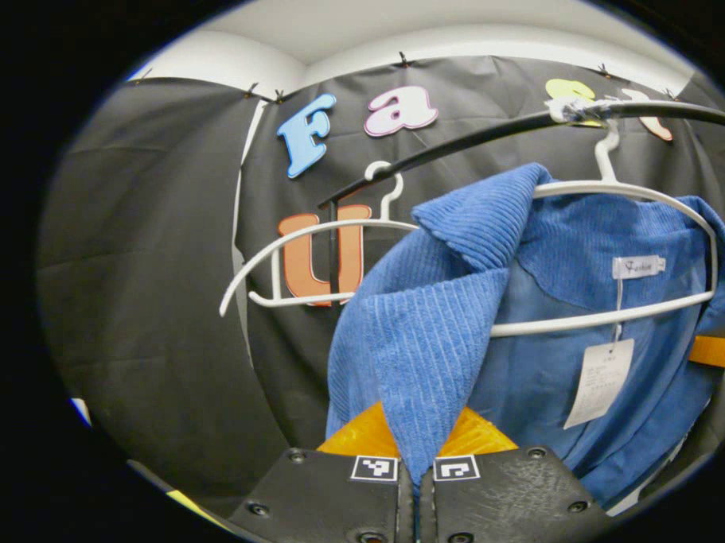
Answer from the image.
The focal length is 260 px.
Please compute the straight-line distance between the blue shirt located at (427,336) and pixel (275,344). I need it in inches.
My estimate is 29.7 inches.
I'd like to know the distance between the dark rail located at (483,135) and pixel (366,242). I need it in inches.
I get 18.7 inches.
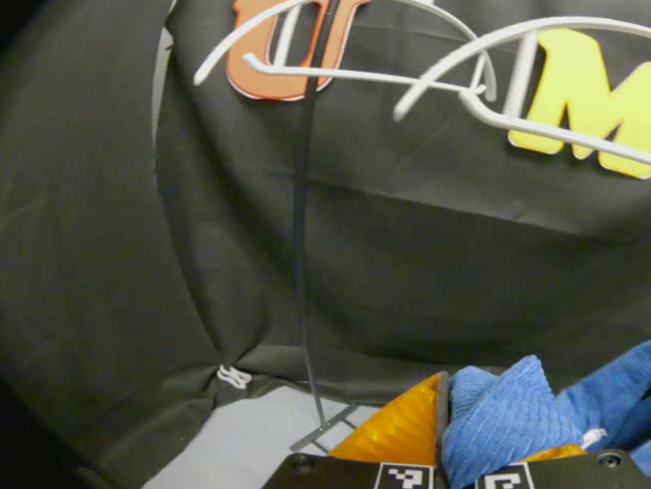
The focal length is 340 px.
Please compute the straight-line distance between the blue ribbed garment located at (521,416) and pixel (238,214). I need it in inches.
My estimate is 29.6 inches.
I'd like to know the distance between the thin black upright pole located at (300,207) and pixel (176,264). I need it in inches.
I get 20.2 inches.
